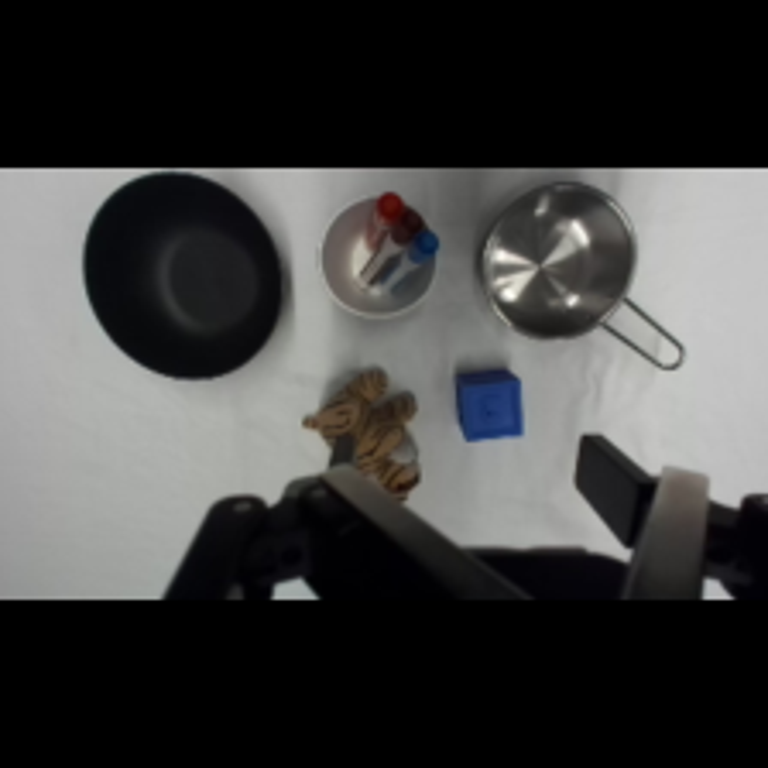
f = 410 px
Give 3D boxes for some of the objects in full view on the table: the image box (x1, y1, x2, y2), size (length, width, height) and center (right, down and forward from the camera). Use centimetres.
- tiger plush toy: [305, 370, 422, 501], [12.9, 8.5, 8.1], [-0.2, 4.9, 42.3] cm
- stainless steel pan: [483, 185, 686, 370], [19.7, 13.2, 4.5], [17.8, -8.9, 40.3] cm
- black bowl: [86, 175, 281, 381], [18.2, 17.1, 5.0], [-18.9, -10.1, 41.2] cm

